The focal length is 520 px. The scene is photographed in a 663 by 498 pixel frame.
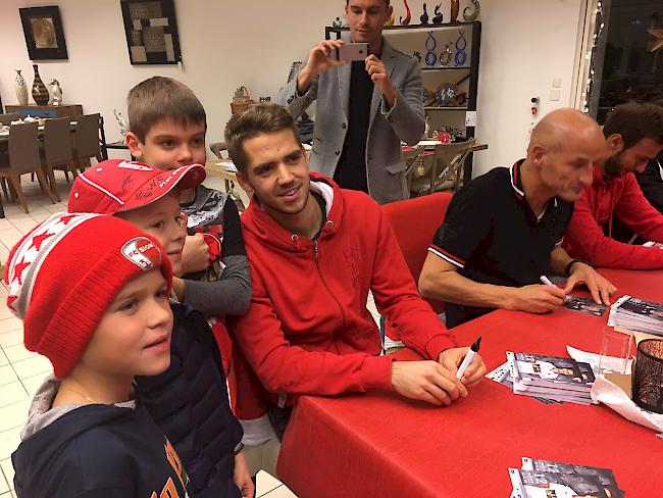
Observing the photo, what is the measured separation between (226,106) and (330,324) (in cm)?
637

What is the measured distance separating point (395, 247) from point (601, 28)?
14.6 feet

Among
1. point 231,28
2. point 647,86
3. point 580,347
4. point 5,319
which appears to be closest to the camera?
point 580,347

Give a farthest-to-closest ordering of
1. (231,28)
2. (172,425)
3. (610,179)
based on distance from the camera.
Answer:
(231,28)
(610,179)
(172,425)

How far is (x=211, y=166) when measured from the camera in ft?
13.8

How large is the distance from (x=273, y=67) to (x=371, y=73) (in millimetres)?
4839

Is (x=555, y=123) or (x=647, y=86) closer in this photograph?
(x=555, y=123)

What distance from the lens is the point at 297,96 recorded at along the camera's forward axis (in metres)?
2.36

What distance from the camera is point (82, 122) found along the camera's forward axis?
6812 mm

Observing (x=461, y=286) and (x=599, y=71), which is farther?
(x=599, y=71)

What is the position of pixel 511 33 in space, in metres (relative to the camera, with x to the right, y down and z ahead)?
(1.80, -2.16, 5.21)

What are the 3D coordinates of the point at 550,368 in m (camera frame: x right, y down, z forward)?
(0.52, 0.28, 1.23)

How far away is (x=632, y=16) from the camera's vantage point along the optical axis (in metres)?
4.71

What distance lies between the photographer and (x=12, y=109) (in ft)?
27.6

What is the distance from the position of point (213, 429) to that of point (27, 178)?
8.28 meters

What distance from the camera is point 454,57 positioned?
567cm

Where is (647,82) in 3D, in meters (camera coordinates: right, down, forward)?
(2.91, -1.54, 4.80)

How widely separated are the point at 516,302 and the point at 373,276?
433 millimetres

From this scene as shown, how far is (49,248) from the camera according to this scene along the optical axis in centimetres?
79

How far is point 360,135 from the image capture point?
260 centimetres

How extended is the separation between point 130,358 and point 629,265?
5.85 ft

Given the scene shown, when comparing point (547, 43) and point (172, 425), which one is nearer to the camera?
point (172, 425)

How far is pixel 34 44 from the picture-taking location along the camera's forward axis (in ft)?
28.1
